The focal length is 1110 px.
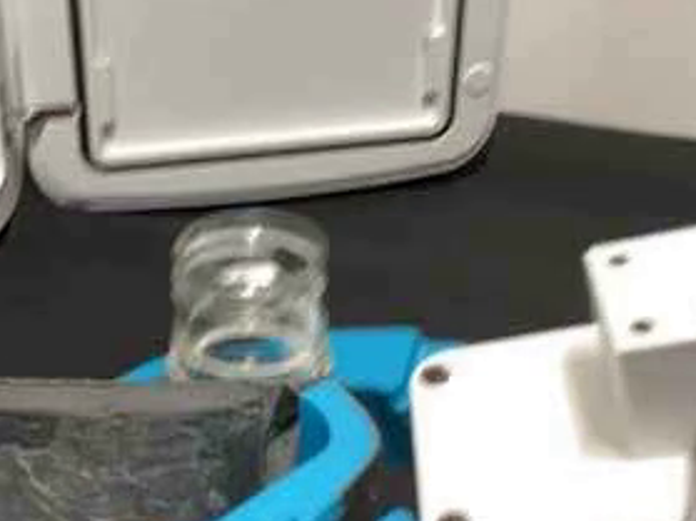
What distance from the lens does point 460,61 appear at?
24.86 inches

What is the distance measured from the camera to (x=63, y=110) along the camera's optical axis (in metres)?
0.56

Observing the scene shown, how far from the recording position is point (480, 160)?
67.7 centimetres

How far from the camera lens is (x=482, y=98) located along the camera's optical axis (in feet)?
2.12

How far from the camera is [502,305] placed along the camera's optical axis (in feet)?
1.68

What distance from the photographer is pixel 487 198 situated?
626 millimetres

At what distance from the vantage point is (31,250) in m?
0.55

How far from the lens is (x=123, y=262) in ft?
1.77

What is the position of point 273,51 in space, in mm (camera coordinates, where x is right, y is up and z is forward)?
(-40, 111, 593)

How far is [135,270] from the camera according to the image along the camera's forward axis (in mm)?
531
